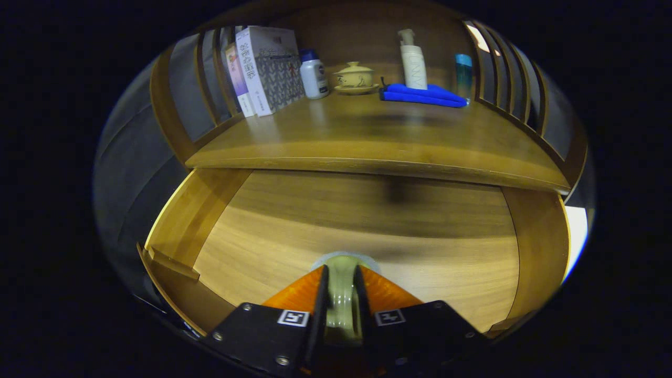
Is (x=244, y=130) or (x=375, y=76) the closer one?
(x=244, y=130)

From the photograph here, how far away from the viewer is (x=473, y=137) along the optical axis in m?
0.126

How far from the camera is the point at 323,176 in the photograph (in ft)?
0.919

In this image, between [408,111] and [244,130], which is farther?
[244,130]

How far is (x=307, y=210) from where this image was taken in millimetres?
232

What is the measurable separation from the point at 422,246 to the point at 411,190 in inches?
3.78

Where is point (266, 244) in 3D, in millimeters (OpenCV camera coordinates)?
(-95, 72, 199)

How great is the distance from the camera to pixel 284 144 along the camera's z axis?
15.4cm

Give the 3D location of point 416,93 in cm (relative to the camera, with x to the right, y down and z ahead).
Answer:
(11.8, -18.3, 20.4)

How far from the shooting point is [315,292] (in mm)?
96

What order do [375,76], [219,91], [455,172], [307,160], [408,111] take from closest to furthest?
[455,172], [307,160], [408,111], [219,91], [375,76]

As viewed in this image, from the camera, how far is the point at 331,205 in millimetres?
233

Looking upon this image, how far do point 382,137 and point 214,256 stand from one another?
11.19 inches

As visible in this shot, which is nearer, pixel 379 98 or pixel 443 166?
pixel 443 166

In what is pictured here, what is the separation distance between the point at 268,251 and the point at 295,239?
41mm

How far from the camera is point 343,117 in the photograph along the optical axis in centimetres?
18.4

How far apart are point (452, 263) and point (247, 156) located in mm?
255

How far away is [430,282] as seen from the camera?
13.9 centimetres

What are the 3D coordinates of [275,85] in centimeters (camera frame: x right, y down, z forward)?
(-11.7, -22.7, 22.9)

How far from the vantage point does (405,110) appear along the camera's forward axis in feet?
0.609

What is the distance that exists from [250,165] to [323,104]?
178 mm

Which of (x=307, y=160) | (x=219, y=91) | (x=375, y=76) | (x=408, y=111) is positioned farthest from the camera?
(x=375, y=76)

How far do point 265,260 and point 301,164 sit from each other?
14.2 cm
